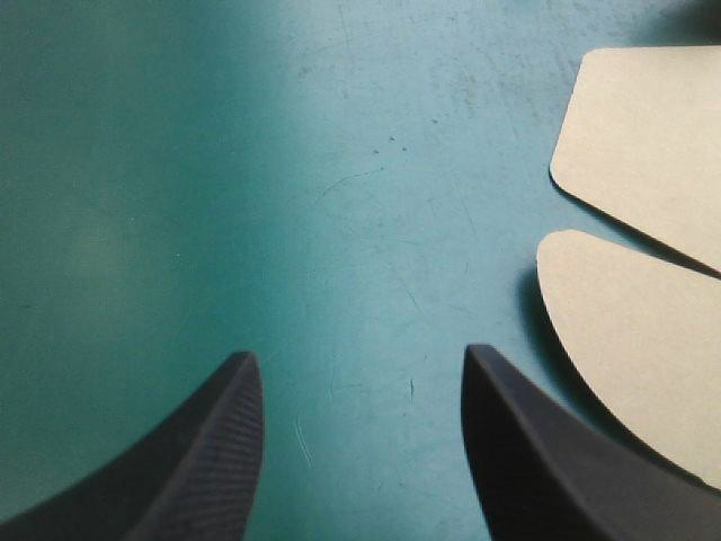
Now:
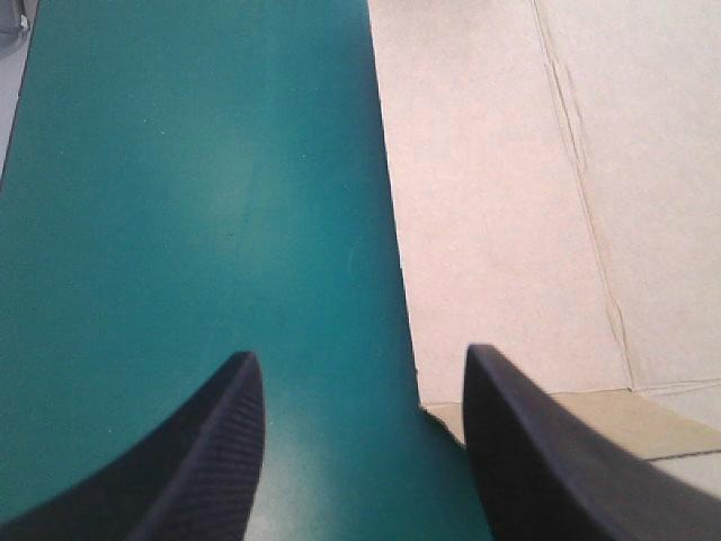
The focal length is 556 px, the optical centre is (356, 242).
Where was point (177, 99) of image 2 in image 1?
out of view
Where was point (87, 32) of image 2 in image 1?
out of view
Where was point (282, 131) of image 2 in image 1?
[109, 188]
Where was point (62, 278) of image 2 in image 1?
out of view
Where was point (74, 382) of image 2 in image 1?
out of view
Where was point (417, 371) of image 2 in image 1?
hidden
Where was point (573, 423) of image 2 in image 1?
on the gripper
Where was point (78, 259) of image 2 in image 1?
out of view
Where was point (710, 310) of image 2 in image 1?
hidden
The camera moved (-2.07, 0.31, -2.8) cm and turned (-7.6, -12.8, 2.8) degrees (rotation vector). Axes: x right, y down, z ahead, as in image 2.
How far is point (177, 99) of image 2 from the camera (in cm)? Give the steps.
Same point in image 1: out of view, so can't triangulate
Estimated depth ≈ 38.5 cm
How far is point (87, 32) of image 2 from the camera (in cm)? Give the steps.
Same point in image 1: out of view, so can't triangulate
Estimated depth ≈ 43.1 cm
